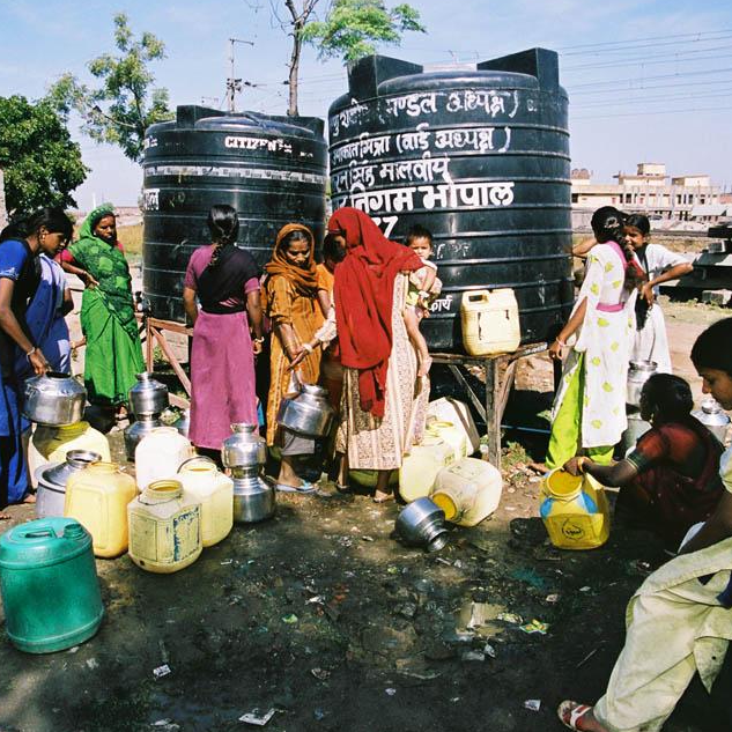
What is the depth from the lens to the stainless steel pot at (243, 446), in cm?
420.3
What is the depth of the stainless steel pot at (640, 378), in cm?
505.9
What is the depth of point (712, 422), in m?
4.652
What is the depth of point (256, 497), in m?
4.203
